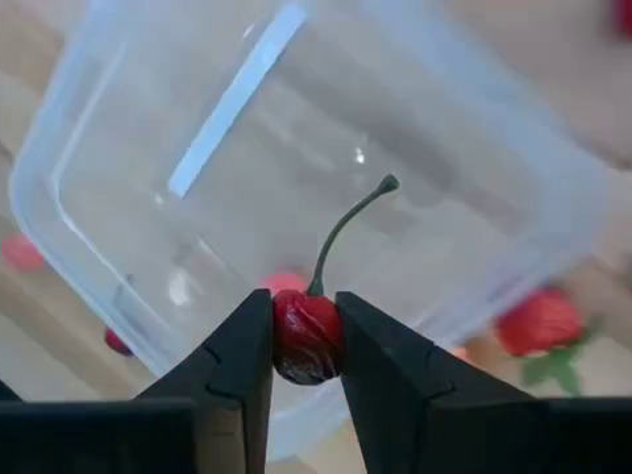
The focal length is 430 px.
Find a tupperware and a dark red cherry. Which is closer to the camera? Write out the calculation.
Tupperware: at (302, 171), depth ≈ 20.8 cm
Dark red cherry: at (307, 337), depth ≈ 9.4 cm
Depths: 9.4 < 20.8
Closer: dark red cherry
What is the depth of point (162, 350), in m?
0.273
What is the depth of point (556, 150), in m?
0.169
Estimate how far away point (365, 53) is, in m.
0.183
